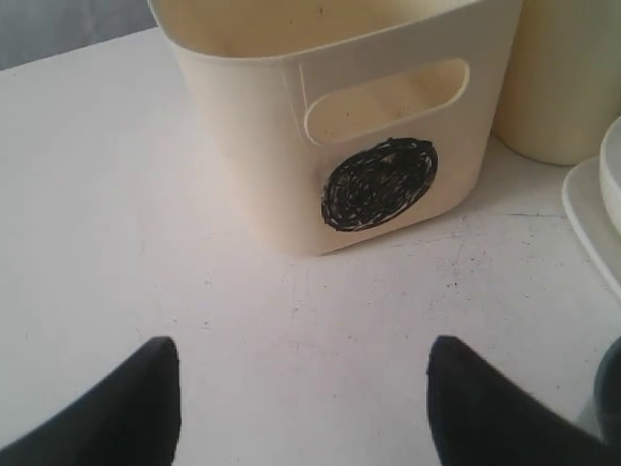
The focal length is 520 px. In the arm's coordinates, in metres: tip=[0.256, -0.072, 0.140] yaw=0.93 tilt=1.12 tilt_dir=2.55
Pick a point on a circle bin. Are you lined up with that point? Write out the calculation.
Circle bin: pixel (347, 109)
Spot straight below the gripper: below the picture
Offset right in the picture ~ 0.023 m
Offset up in the picture ~ 0.298 m
Picture right, in the arm's axes = (cos(yaw), sin(yaw)) = (cos(0.93), sin(0.93)) = (0.598, 0.802)
Picture up, in the arm's axes = (-sin(yaw), cos(yaw)) = (-0.802, 0.598)
Move = offset right * picture right + offset up * picture up = 0.023 * (0.598, 0.802) + 0.298 * (-0.802, 0.598) = (-0.225, 0.197) m
Target = tip + move = (0.256, -0.072) + (-0.225, 0.197) = (0.031, 0.125) m
Distance to move = sqrt((-0.225)**2 + 0.197**2) = 0.299 m
Lined up (within 0.02 m)? 0.299 >= 0.02, so no
